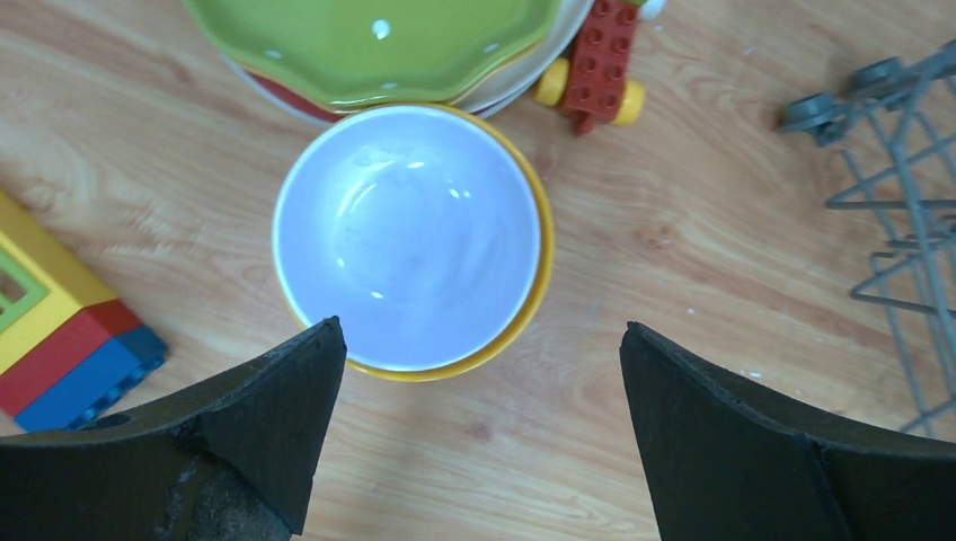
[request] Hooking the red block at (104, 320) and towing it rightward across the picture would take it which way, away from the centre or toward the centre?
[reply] toward the centre
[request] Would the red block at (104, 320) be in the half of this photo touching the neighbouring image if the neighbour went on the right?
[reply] no
